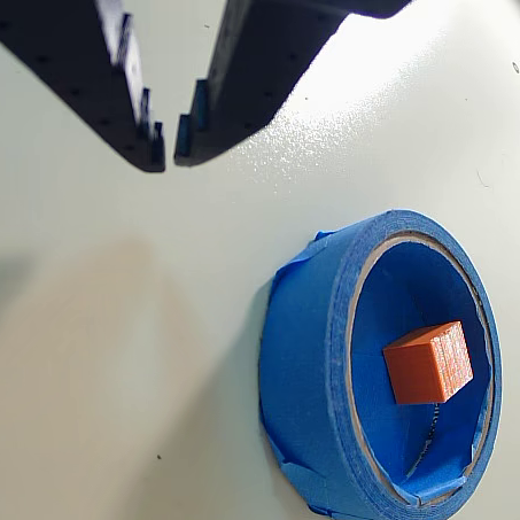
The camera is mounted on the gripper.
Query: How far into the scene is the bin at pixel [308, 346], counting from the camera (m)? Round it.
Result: 0.16 metres
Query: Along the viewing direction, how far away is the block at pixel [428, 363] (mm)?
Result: 179 millimetres
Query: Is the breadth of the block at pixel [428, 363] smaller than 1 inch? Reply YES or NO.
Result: YES
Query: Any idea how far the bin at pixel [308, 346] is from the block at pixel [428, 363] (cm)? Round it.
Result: 3 centimetres
